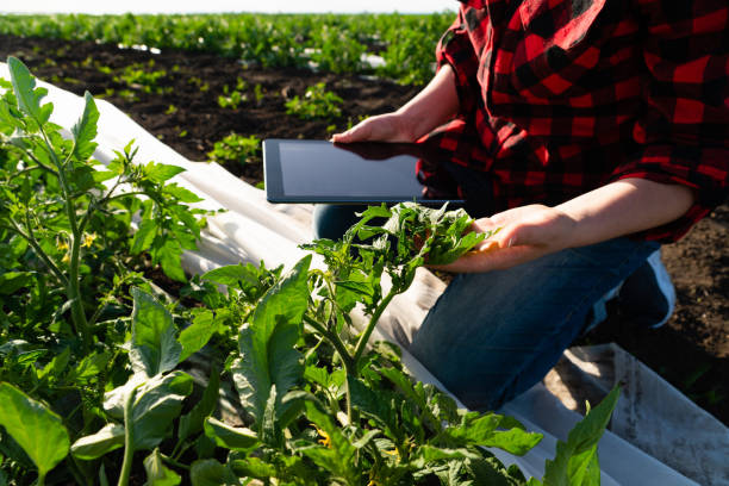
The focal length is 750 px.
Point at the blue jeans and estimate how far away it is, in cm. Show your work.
Location: (515, 318)
Edges: (419, 359), (658, 247)
Apparent span = sqrt((658 - 419)^2 + (359 - 247)^2) = 264 px
Real span: about 32.6 cm
Distance from the camera = focal length * real span / apparent span = 750 * 32.6 / 264 = 92.6 cm
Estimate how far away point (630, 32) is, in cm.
81.5
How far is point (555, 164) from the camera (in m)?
0.92
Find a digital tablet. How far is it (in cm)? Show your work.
Location: (344, 173)
Edges: (263, 166), (456, 194)
Apparent span = sqrt((456 - 263)^2 + (194 - 166)^2) = 195 px
Real span: about 23.9 cm
Distance from the camera = focal length * real span / apparent span = 750 * 23.9 / 195 = 91.9 cm
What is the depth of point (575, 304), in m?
0.92
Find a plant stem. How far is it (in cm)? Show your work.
Location: (75, 250)
Edges: (39, 124), (87, 350)
Apparent span = sqrt((87 - 39)^2 + (350 - 124)^2) = 231 px
Real span: about 20.1 cm
Distance from the camera = focal length * real span / apparent span = 750 * 20.1 / 231 = 65.3 cm
